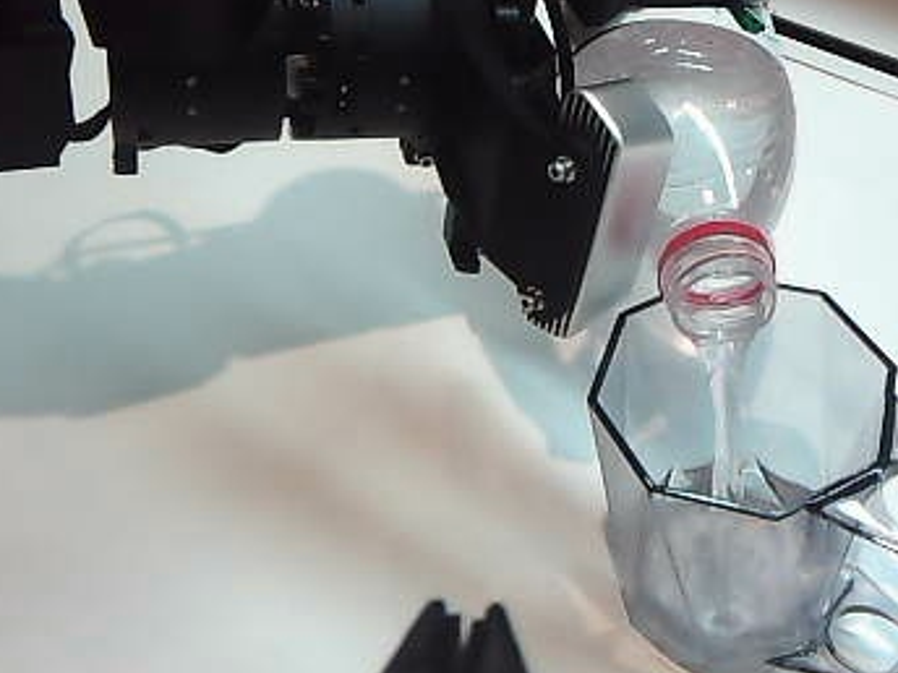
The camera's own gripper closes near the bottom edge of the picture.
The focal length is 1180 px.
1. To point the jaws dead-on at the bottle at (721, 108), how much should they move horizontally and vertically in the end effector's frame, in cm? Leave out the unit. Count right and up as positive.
+4.1, -5.9
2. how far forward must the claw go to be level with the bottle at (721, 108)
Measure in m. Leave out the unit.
0.211
